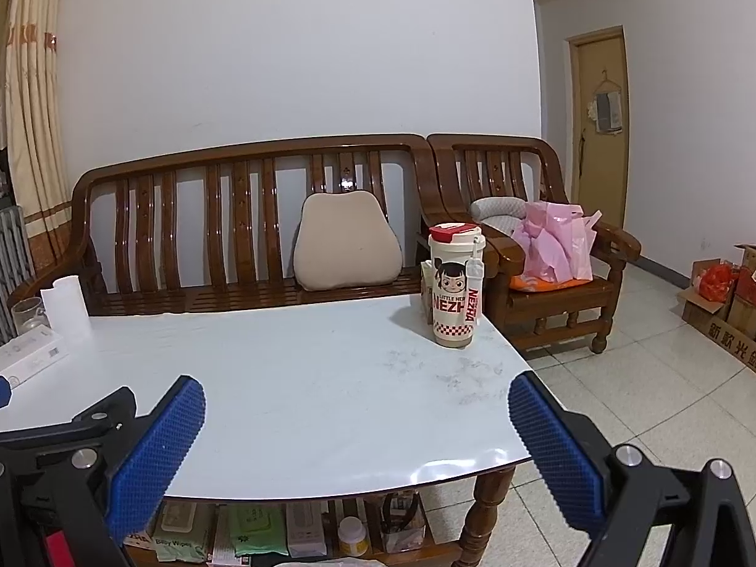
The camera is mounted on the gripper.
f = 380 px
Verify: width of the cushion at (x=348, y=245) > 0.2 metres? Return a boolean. true
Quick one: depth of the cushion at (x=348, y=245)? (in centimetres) It's roughly 146.3 centimetres from the lens.
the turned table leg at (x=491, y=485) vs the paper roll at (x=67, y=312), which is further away That would be the paper roll.
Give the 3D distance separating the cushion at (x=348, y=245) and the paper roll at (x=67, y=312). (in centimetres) About 103.6 centimetres.
